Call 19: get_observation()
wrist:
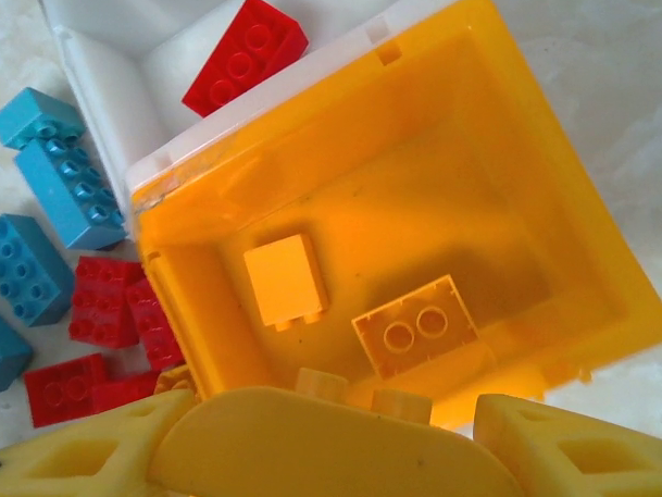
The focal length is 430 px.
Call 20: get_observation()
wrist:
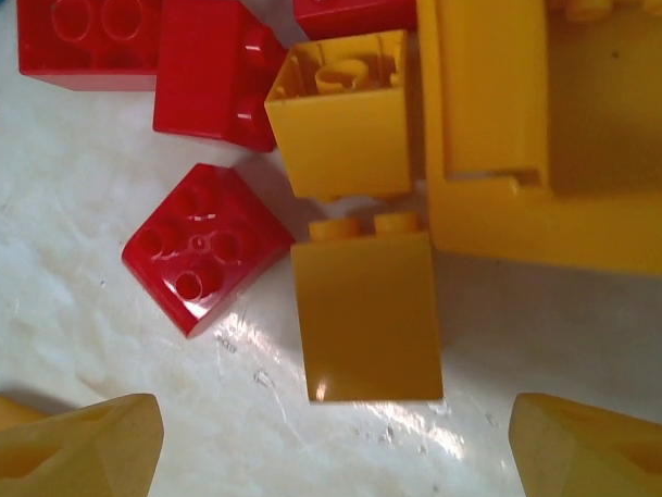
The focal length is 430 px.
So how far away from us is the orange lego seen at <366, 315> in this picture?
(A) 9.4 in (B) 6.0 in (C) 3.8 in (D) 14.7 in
C
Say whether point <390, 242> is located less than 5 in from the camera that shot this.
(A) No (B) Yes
B
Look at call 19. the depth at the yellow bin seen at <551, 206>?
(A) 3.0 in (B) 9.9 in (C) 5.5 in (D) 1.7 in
C
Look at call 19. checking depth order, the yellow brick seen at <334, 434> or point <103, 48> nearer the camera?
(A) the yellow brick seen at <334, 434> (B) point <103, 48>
A
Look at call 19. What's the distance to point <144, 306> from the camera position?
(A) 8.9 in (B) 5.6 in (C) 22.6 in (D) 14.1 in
A
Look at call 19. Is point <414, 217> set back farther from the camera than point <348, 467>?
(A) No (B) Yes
B
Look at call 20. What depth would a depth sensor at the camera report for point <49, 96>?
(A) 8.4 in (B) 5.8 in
B
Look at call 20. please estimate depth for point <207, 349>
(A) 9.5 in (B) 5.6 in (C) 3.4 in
B
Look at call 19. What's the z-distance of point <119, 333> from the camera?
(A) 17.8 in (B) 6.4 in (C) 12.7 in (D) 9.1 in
D
